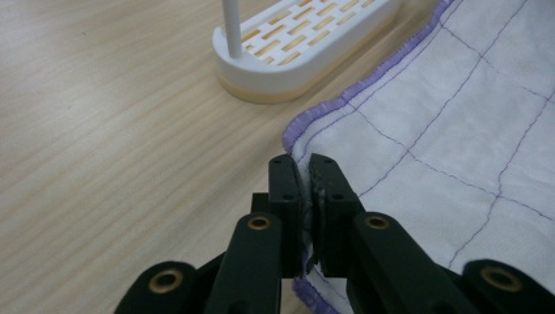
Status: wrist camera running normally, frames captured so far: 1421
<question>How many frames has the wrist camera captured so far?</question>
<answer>1421 frames</answer>
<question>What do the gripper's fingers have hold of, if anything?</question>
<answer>The gripper is pinching the edge of a white cloth with purple trim.</answer>
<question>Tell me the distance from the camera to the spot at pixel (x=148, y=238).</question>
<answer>Around 0.127 metres.</answer>
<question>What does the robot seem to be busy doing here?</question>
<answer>Handling or folding a cloth</answer>
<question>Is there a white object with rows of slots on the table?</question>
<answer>Yes, a white object with slots in its top is sitting on the table.</answer>
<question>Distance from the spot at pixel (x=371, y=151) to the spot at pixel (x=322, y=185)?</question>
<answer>Around 0.064 metres.</answer>
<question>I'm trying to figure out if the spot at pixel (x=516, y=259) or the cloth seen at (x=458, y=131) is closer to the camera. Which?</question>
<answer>The spot at pixel (x=516, y=259).</answer>
